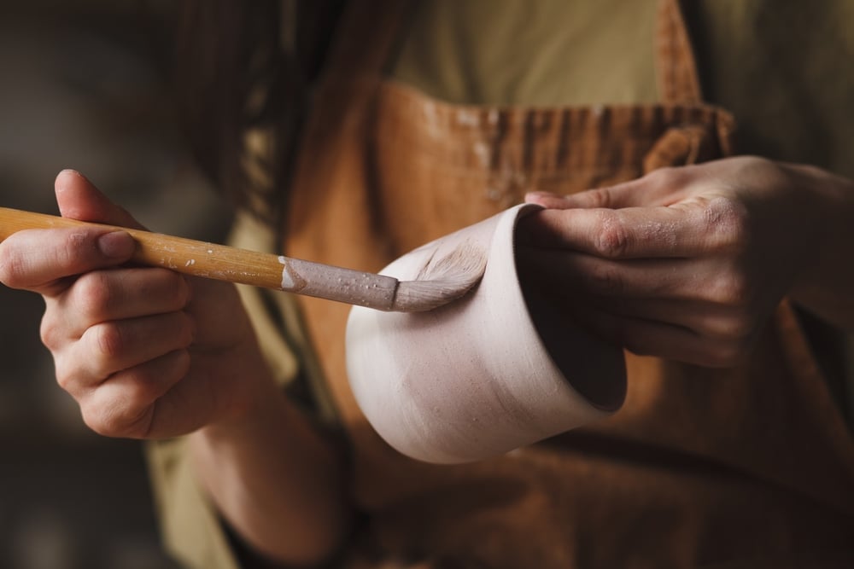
[request] Q: distance between the clay pot at (477, 361) and the surface at (732, 479) (millimetres)?
[reply] That's roughly 210 mm.
[request] Q: distance between the surface at (529, 425) and the surface at (833, 139) (millimetres)?
[reply] That's roughly 222 mm.
[request] Depth estimate for the surface at (732, 479), please. I need it in millimetres.
[reply] The surface at (732, 479) sits about 546 mm away.
[request] What's the camera depth reading for the clay pot at (477, 361) (millimetres)?
[reply] Somewhere near 393 mm.
[request] Find out if the surface at (529, 425) is farther than 570 mm from the camera
Return a boolean.
[reply] false
[request] Is the distance from the camera to the surface at (260, 263) greater than the distance to the surface at (833, 139)? Return a boolean.
[reply] false
